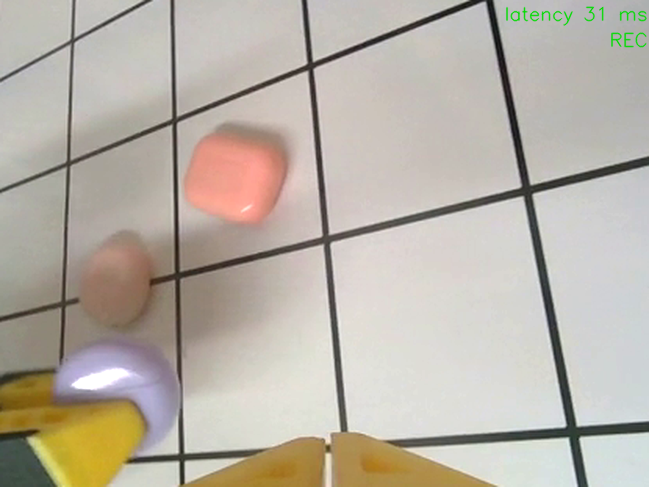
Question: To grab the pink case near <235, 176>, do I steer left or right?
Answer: Left.

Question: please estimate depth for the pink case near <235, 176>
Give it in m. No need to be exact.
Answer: 0.33 m or so.

